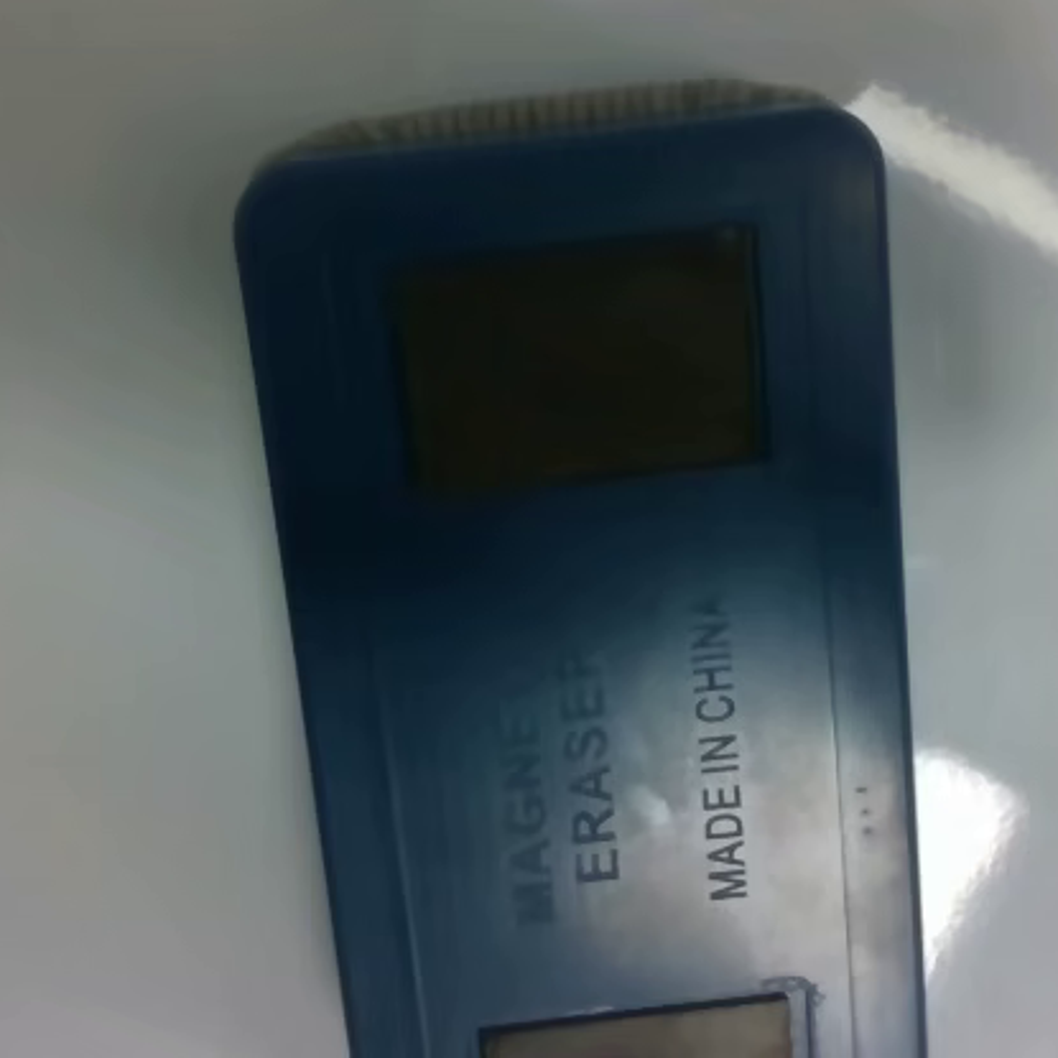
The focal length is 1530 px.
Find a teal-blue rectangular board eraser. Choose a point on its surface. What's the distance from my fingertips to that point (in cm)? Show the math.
Where the fingertips would meet: at (594, 849), depth ≈ 12.0 cm
Teal-blue rectangular board eraser: at (592, 602), depth ≈ 12.9 cm
Ahead = object depth − fingertip depth = 12.9 − 12.0 = 0.9 cm
Right of the fingertips ≈ 0.0 cm
Down from the fingertips ≈ -1.8 cm
Distance = √(ahead² + right² + down²) = √(0.9² + 0.0² + (-1.8)²) = 2.0 cm
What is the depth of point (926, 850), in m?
0.163
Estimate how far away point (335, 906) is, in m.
0.135
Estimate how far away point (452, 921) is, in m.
0.134
